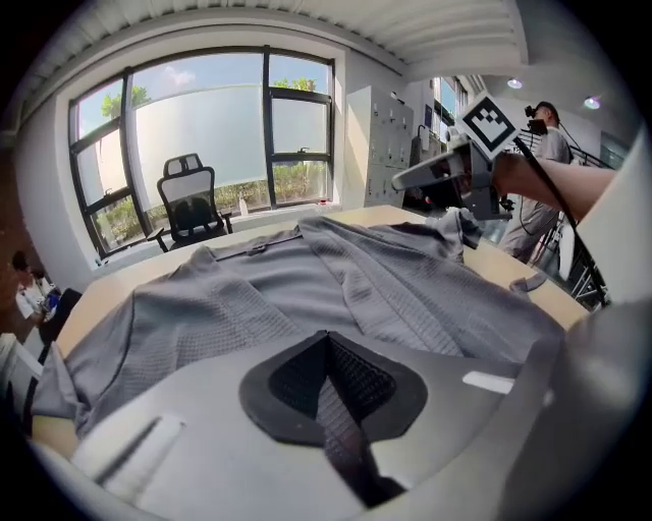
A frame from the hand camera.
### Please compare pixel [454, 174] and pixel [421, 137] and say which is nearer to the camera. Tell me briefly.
Pixel [454, 174].

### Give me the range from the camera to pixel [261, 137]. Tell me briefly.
It's roughly 4.9 feet from the lens.

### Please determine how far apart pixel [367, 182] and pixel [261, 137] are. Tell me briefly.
They're about 4.5 feet apart.

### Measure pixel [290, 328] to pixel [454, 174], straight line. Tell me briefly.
Just about 0.9 feet.

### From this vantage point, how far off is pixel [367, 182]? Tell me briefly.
Its depth is about 5.4 feet.

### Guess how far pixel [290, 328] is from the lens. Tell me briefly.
0.4 feet, roughly.

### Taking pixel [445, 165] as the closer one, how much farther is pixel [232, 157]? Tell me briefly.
Just about 4.3 feet.

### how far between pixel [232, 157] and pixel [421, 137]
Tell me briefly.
9.7 feet

